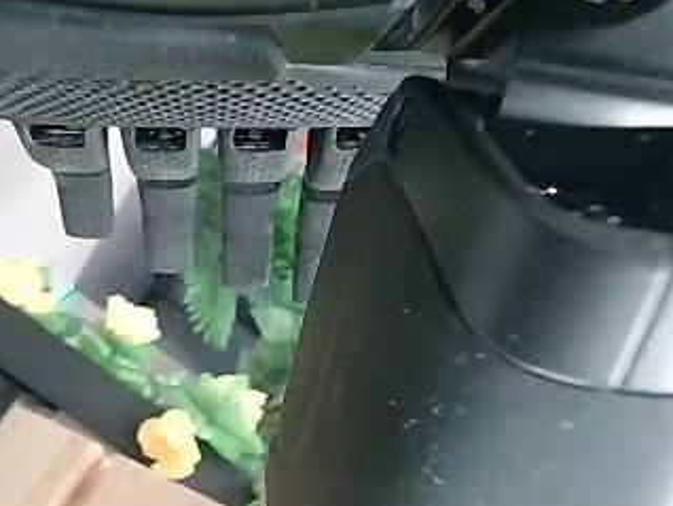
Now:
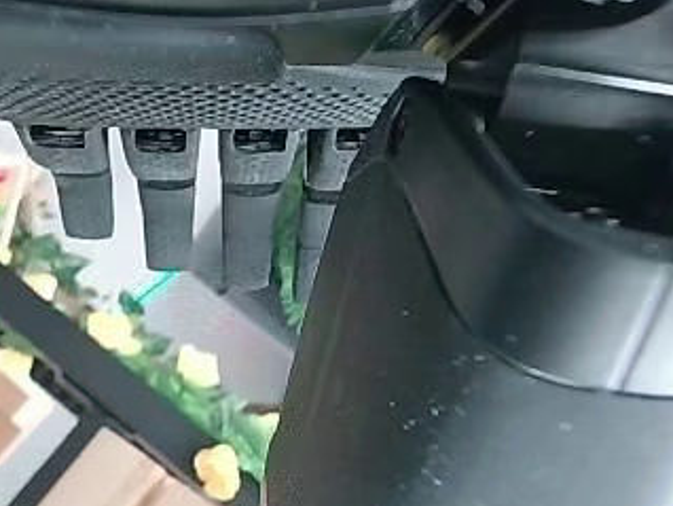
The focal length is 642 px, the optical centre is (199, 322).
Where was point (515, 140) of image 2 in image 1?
on the gripper
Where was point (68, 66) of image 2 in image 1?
on the gripper
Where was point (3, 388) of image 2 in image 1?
out of view
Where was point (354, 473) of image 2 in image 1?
on the gripper
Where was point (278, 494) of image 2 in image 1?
on the gripper
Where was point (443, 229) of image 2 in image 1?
on the gripper
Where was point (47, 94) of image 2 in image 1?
on the gripper
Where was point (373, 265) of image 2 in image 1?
on the gripper
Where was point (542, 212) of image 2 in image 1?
on the gripper
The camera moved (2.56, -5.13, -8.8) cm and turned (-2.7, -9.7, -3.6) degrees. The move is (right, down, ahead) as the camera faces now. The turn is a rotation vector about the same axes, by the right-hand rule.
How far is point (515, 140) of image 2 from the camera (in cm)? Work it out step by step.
In image 1: it moves with the camera, so can't triangulate
Estimated depth ≈ 5.8 cm
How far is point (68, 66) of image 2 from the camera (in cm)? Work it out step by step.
In image 1: it moves with the camera, so can't triangulate
Estimated depth ≈ 6.1 cm
